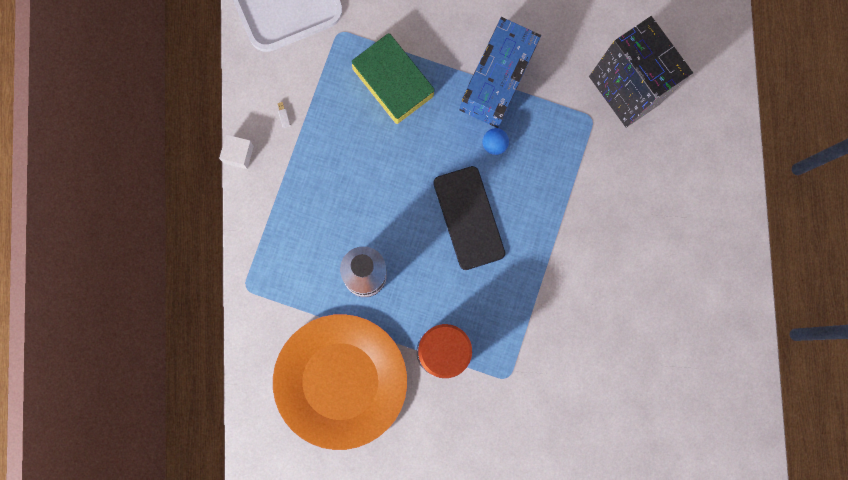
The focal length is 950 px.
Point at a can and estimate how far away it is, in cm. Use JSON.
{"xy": [444, 351], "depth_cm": 130.1}
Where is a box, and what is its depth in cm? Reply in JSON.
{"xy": [639, 71], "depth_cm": 129.9}
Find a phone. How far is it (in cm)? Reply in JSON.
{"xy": [469, 218], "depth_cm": 142.8}
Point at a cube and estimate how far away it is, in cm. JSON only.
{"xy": [236, 151], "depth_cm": 140.1}
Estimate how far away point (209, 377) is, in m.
2.093
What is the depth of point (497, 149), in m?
1.417
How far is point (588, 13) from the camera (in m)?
1.484
